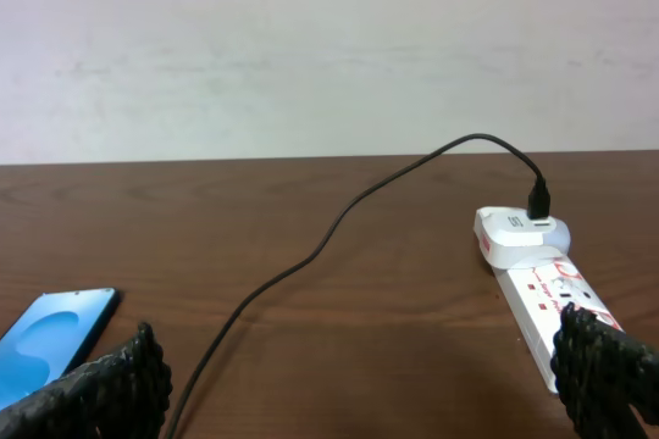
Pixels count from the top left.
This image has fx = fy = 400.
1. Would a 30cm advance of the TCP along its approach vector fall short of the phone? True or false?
false
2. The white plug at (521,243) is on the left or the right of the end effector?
That's right.
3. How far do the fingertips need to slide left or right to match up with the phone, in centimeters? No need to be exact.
Best guess: 24cm to the left.
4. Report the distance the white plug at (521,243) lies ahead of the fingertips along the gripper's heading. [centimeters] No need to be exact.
Roughly 21cm.
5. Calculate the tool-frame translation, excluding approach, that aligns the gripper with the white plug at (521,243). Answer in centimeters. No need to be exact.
Move the gripper 14cm to the right and 8cm down.
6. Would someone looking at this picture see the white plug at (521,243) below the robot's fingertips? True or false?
False.
